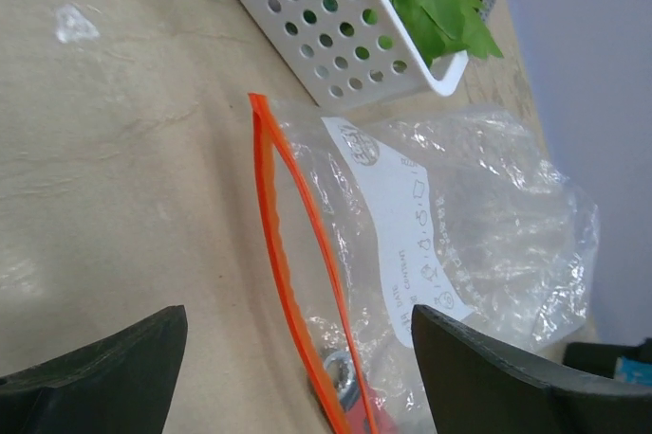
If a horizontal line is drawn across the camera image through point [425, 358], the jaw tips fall above it.
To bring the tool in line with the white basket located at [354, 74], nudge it right.
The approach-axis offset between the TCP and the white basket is 13.6 cm.
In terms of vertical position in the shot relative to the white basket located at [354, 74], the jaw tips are further down.
